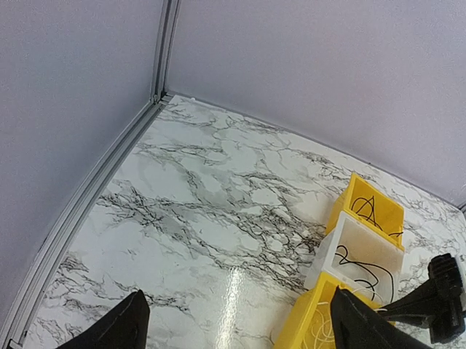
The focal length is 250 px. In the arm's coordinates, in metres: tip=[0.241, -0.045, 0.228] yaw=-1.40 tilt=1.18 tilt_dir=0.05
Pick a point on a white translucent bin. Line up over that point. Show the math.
White translucent bin: at (366, 246)
Spot straight below the gripper: (189, 341)
Gap right in the picture: about 0.273 m
Gap up in the picture: about 0.137 m
Picture right, in the arm's axes = (cos(yaw), sin(yaw)) = (cos(-1.40), sin(-1.40)) = (0.170, -0.985)
Picture up, in the arm's axes = (-sin(yaw), cos(yaw)) = (0.985, 0.170)
Move = gap right * picture right + gap up * picture up = 0.273 * (0.170, -0.985) + 0.137 * (0.985, 0.170) = (0.181, -0.246) m
Goal = tip + move = (0.241, -0.045) + (0.181, -0.246) = (0.422, -0.291) m
Length of the move = sqrt(0.181^2 + (-0.246)^2) = 0.305 m
Lined up to begin with (within 0.02 m)? 0.305 >= 0.02, so no
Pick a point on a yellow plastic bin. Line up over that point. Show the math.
Yellow plastic bin: at (361, 200)
Spot straight below the gripper: (189, 341)
Gap right in the picture: about 0.304 m
Gap up in the picture: about 0.245 m
Picture right, in the arm's axes = (cos(yaw), sin(yaw)) = (cos(-1.40), sin(-1.40)) = (0.170, -0.985)
Picture up, in the arm's axes = (-sin(yaw), cos(yaw)) = (0.985, 0.170)
Move = gap right * picture right + gap up * picture up = 0.304 * (0.170, -0.985) + 0.245 * (0.985, 0.170) = (0.293, -0.258) m
Goal = tip + move = (0.241, -0.045) + (0.293, -0.258) = (0.534, -0.303) m
Length of the move = sqrt(0.293^2 + (-0.258)^2) = 0.390 m
Lined up to begin with (within 0.02 m)? 0.390 >= 0.02, so no
